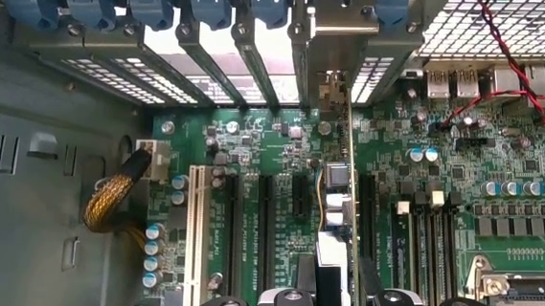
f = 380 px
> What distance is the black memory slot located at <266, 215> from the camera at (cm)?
23.1 centimetres
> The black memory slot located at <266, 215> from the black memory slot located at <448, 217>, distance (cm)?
11.0 centimetres
